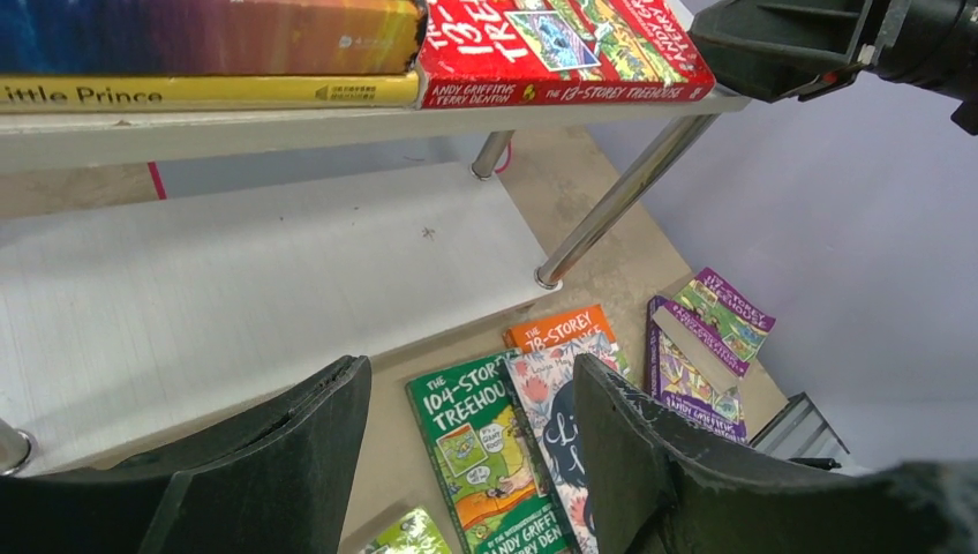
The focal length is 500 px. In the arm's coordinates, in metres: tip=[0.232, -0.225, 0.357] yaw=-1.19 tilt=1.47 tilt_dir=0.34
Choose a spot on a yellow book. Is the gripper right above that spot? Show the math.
Yellow book: at (35, 92)
Going straight down, the gripper lands at: (330, 529)
Offset right in the image ≈ -0.124 m
Offset up in the image ≈ 0.043 m
Image right, in the arm's axes = (cos(yaw), sin(yaw)) = (cos(-1.19), sin(-1.19)) = (0.372, -0.928)
Image up, in the arm's axes = (-sin(yaw), cos(yaw)) = (0.928, 0.372)
Move = offset right × image right + offset up × image up = -0.124 × (0.372, -0.928) + 0.043 × (0.928, 0.372) = (-0.006, 0.131) m
Target = tip + move = (0.232, -0.225) + (-0.006, 0.131) = (0.226, -0.094) m
Distance to move = √((-0.006)² + 0.131²) = 0.131 m
Lined up (within 0.02 m)? 0.131 ≥ 0.02, so no
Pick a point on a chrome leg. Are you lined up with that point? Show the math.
Chrome leg: at (667, 149)
Going straight down, the gripper lands at: (330, 529)
Offset right in the image ≈ 0.178 m
Offset up in the image ≈ 0.249 m
Image right, in the arm's axes = (cos(yaw), sin(yaw)) = (cos(-1.19), sin(-1.19)) = (0.372, -0.928)
Image up, in the arm's axes = (-sin(yaw), cos(yaw)) = (0.928, 0.372)
Move = offset right × image right + offset up × image up = 0.178 × (0.372, -0.928) + 0.249 × (0.928, 0.372) = (0.297, -0.073) m
Target = tip + move = (0.232, -0.225) + (0.297, -0.073) = (0.529, -0.298) m
Distance to move = √(0.297² + (-0.073)²) = 0.306 m
Lined up (within 0.02 m)? 0.306 ≥ 0.02, so no
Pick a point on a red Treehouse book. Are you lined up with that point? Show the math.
Red Treehouse book: at (514, 52)
Going straight down, the gripper lands at: (330, 529)
Offset right in the image ≈ 0.006 m
Offset up in the image ≈ 0.139 m
Image right, in the arm's axes = (cos(yaw), sin(yaw)) = (cos(-1.19), sin(-1.19)) = (0.372, -0.928)
Image up, in the arm's axes = (-sin(yaw), cos(yaw)) = (0.928, 0.372)
Move = offset right × image right + offset up × image up = 0.006 × (0.372, -0.928) + 0.139 × (0.928, 0.372) = (0.131, 0.046) m
Target = tip + move = (0.232, -0.225) + (0.131, 0.046) = (0.363, -0.179) m
Distance to move = √(0.131² + 0.046²) = 0.139 m
Lined up (within 0.02 m)? 0.139 ≥ 0.02, so no
